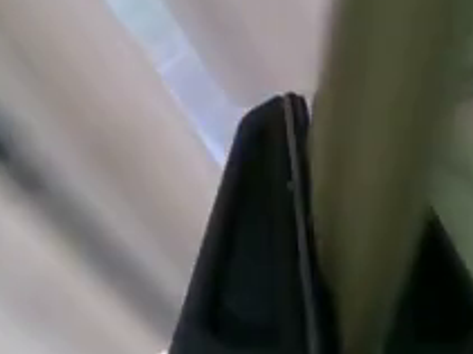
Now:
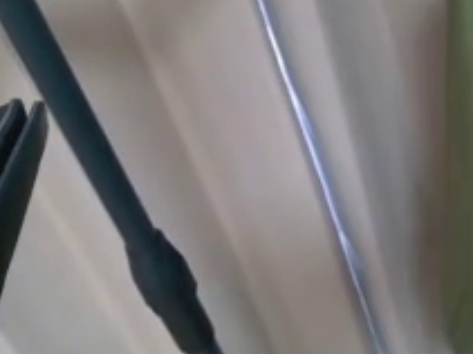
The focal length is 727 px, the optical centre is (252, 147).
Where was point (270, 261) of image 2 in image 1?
[134, 140]
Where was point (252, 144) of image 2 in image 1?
[80, 31]
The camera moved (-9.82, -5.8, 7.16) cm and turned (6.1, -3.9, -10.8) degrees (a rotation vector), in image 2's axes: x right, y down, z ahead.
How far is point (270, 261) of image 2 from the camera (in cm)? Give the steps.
In image 1: (134, 140)
Lens distortion: small
Corrected for the turn = (134, 140) rotated by (-6.1, 3.9, 10.8) degrees = (180, 200)
Disparity in x = 180 - 270 = -90 px
Pixels from centre = 180 - 252 = -72 px
Depth = (focal length × move right - pixels from centre × move ahead) / disparity = (727 × (-9.82) - (-72) × 7.16) / (-90) = (-7139.14 - (-515.52)) / (-90) = -6623.62 / (-90) = 73.6 cm
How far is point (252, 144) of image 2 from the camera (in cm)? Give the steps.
In image 1: (80, 31)
Lens distortion: small
Corrected for the turn = (80, 31) rotated by (-6.1, 3.9, 10.8) degrees = (150, 85)
Disparity in x = 150 - 252 = -102 px
Pixels from centre = 150 - 252 = -102 px
Depth = (focal length × move right - pixels from centre × move ahead) / disparity = (727 × (-9.82) - (-102) × 7.16) / (-102) = (-7139.14 - (-730.32)) / (-102) = -6408.82 / (-102) = 62.8 cm
